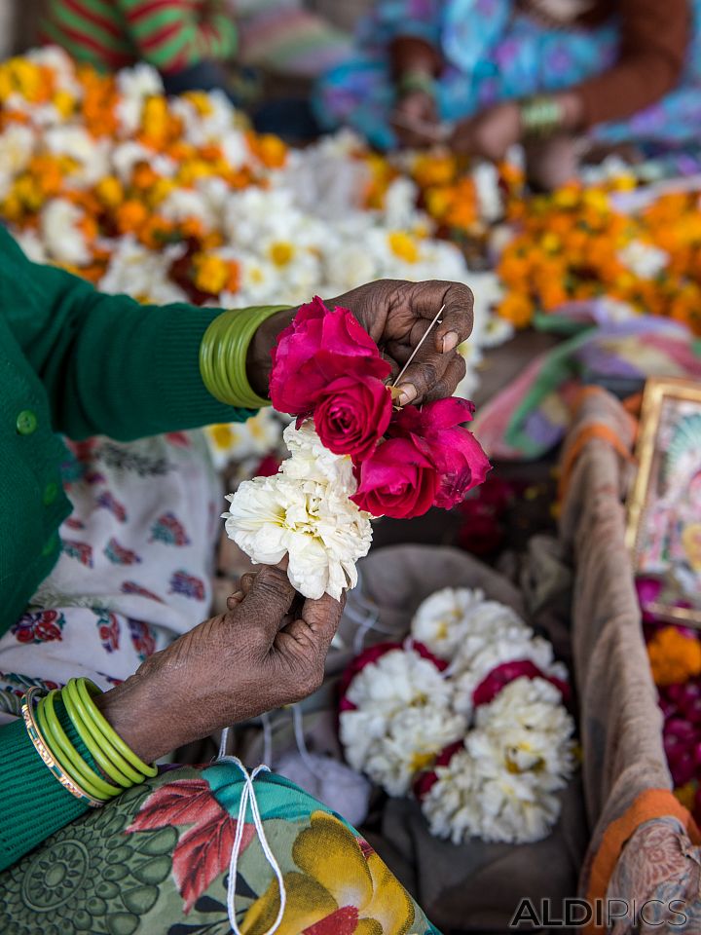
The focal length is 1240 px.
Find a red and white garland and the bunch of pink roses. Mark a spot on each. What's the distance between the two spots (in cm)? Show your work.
Red and white garland: pixel (464, 719), depth ≈ 103.2 cm
Bunch of pink roses: pixel (371, 418), depth ≈ 68.9 cm
Gap across the image ≈ 25.0 cm
Depth gap = 103.2 - 68.9 = 34.3 cm
Straight-line distance = √(gap across the image² + depth gap²) = √(25.0² + 34.3²) = 42.4 cm
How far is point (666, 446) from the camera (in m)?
1.191
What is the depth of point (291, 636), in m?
0.752
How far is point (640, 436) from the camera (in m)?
1.203
